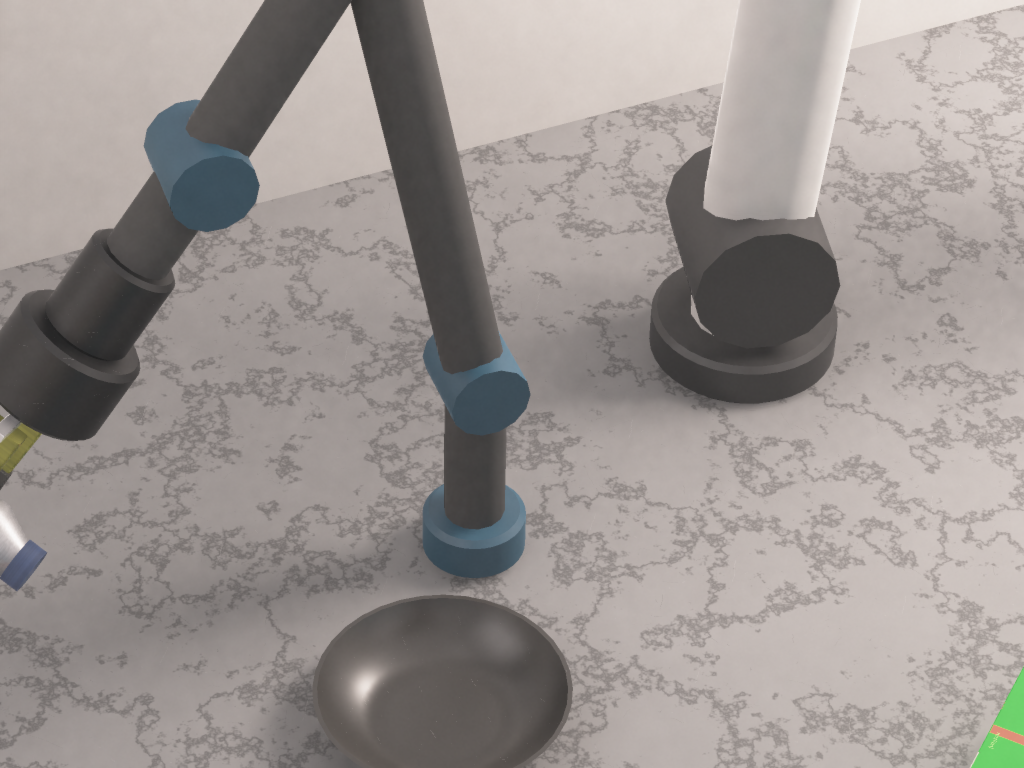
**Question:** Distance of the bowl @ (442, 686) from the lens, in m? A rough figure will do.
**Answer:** 1.8 metres

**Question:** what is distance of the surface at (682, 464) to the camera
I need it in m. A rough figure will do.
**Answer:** 2.0 metres

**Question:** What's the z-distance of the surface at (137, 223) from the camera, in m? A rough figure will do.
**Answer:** 1.6 metres

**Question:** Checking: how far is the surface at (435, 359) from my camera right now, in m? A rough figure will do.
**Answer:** 1.8 metres

